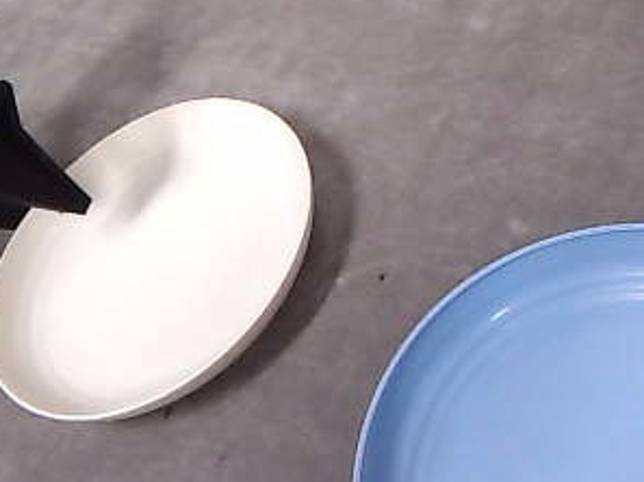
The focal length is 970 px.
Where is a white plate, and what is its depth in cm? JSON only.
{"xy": [122, 305], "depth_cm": 52.6}
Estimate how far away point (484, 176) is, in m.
0.474
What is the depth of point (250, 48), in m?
0.630
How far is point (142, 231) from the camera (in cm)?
55.8
